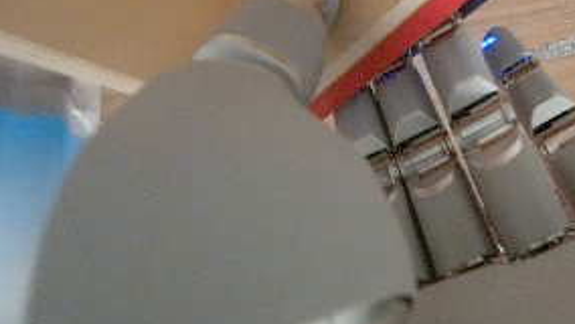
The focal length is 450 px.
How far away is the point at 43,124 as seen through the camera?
195mm

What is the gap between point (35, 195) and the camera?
0.598ft

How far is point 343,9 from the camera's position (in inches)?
4.70

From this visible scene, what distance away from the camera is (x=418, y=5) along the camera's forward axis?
10.2 centimetres

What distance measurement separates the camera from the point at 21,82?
19.8 cm

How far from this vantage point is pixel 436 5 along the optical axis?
0.334 feet

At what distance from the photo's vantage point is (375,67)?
4.64 inches

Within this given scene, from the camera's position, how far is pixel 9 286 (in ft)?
0.541
